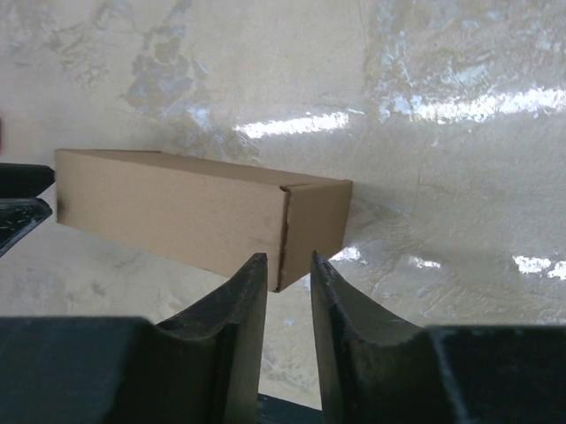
(1) How far should the hand move laterally to line up with the box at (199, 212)? Round it.
Solution: 0.05m to the left
(2) How far forward along the approach axis does the box sit relative to the gripper's fingertips? Round it.
Solution: about 0.03m
